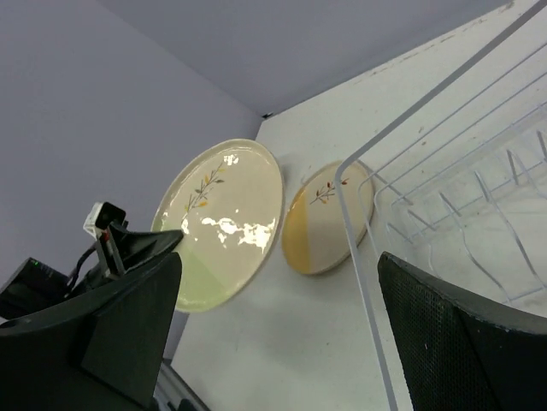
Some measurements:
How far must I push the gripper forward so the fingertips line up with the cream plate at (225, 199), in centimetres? 16.0
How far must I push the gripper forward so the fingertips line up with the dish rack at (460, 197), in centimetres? 18.6
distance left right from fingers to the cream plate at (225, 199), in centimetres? 5.8 left
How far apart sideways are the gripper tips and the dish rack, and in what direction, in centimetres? 21.6 right
